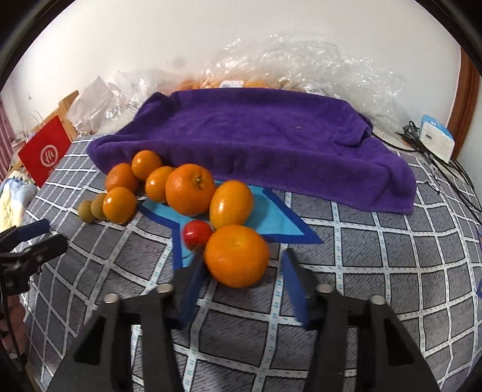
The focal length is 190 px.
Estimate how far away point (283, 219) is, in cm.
14.5
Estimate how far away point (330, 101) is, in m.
0.253
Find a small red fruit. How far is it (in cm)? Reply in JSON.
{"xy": [197, 234], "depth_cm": 12.2}
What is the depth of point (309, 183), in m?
0.153
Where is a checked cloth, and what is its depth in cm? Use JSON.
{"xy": [376, 271], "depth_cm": 10.7}
